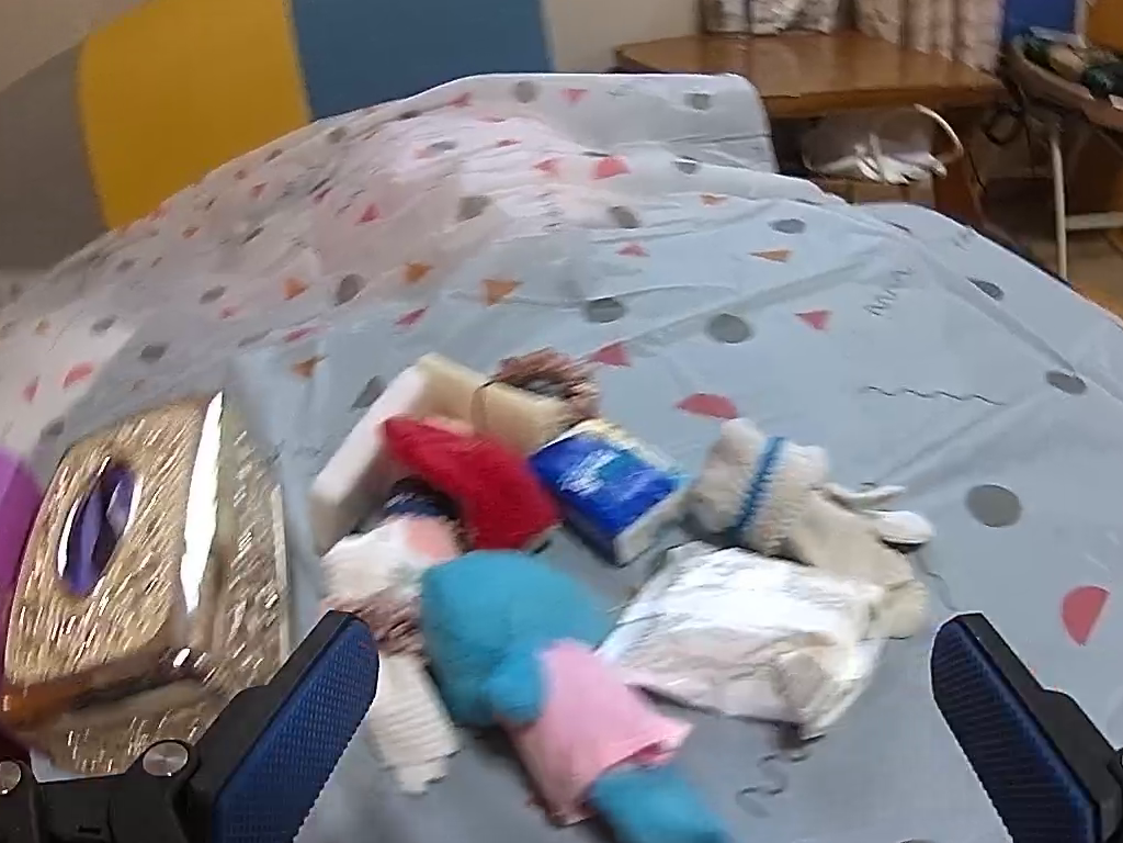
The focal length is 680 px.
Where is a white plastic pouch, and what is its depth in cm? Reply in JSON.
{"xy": [757, 638], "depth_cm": 24.7}
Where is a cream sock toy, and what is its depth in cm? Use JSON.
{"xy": [779, 495], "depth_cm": 29.6}
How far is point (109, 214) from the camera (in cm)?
76.6
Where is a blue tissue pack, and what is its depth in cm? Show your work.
Pixel: (603, 484)
Edges: (568, 526), (646, 448)
Size in pixels = √((646 - 568)² + (526 - 448)²) = 110 px
Physical size ≈ 5.6 cm
Distance from the camera = focal length · physical size / size in pixels = 680 · 5.6 / 110 = 34.6 cm
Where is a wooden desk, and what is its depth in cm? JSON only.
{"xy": [844, 72], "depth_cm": 95.6}
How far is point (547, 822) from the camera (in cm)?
22.1
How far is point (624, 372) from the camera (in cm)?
43.4
